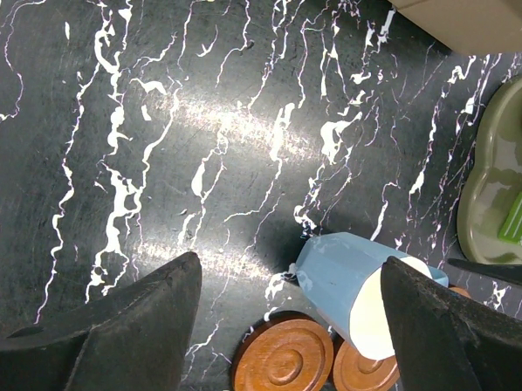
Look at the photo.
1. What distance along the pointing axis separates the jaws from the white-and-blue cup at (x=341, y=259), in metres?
0.079 metres
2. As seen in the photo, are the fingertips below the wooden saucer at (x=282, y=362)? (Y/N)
N
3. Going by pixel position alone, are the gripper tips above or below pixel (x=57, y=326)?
above
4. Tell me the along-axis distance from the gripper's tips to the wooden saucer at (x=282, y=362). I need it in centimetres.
4.5 centimetres
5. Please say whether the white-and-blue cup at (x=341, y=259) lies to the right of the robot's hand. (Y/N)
Y
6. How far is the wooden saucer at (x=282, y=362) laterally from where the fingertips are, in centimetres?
1.1 centimetres to the left
